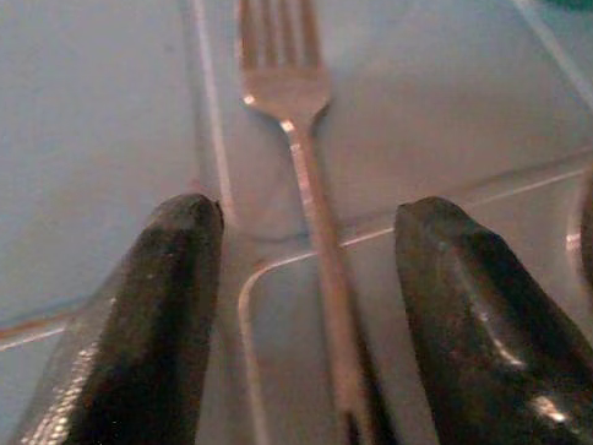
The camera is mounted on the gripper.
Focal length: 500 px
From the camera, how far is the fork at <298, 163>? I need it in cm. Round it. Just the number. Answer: 12
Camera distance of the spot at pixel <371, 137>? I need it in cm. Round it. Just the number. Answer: 12
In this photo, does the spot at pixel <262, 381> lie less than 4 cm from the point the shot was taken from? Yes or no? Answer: no
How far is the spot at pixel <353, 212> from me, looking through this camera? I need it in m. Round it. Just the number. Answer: 0.11
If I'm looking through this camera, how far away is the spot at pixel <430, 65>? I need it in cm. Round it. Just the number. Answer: 14
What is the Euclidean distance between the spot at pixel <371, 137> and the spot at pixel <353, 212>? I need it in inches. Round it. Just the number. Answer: 1
